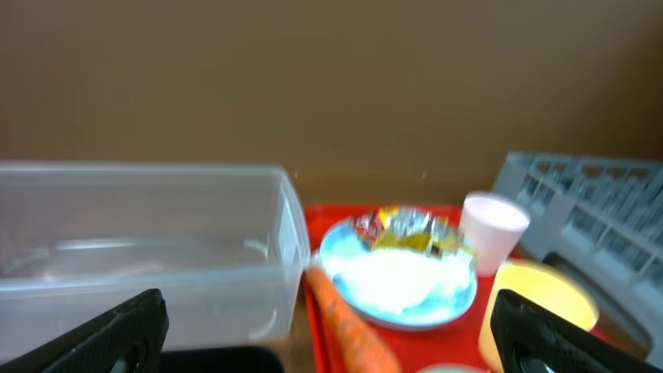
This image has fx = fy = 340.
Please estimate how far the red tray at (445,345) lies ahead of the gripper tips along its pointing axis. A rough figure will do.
15 cm
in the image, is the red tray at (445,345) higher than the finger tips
no
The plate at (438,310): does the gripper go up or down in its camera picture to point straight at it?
down
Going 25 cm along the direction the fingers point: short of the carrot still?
no
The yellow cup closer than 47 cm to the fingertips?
yes
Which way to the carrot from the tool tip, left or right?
right
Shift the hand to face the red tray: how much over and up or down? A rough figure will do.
11 cm right; 21 cm down
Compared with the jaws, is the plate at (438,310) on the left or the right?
right
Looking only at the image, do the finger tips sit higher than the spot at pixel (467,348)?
yes
